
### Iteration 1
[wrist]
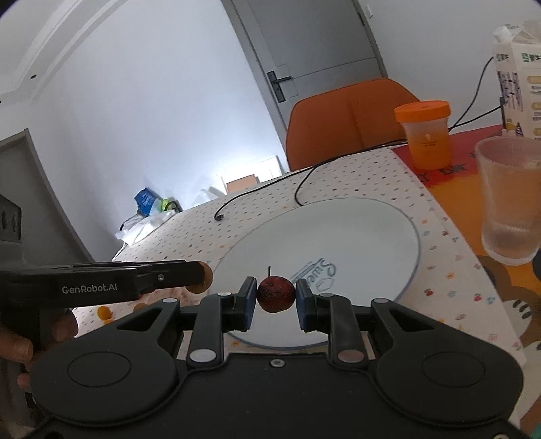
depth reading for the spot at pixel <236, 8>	4 feet
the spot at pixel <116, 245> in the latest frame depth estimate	8 feet

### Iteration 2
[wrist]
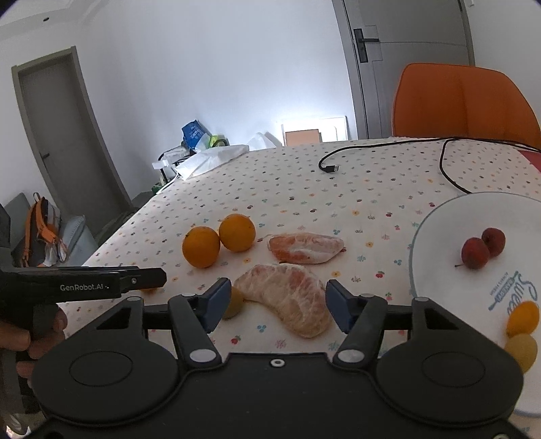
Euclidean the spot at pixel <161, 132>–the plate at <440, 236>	8 feet
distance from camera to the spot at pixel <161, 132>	7 feet
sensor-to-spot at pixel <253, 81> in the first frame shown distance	5 feet
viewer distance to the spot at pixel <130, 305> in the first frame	1 foot
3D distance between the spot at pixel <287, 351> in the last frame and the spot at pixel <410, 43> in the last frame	6 feet
